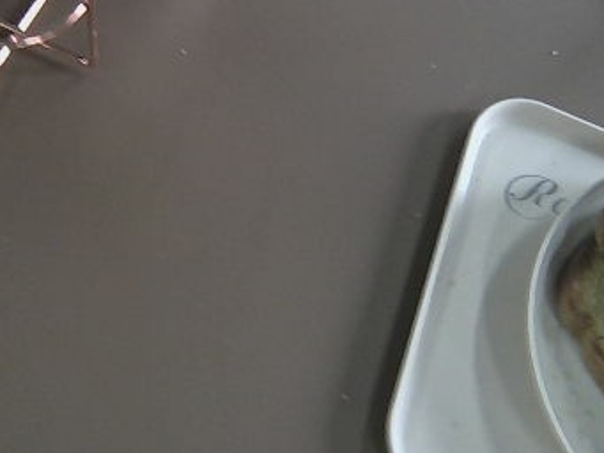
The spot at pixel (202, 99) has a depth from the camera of 16.8 inches.
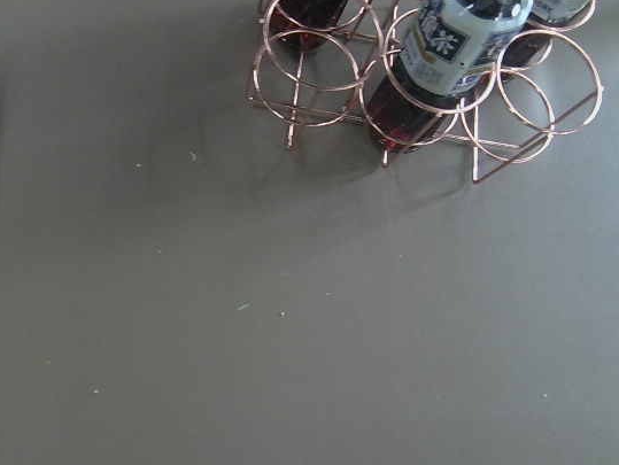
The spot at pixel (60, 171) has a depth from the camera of 16.9 inches.
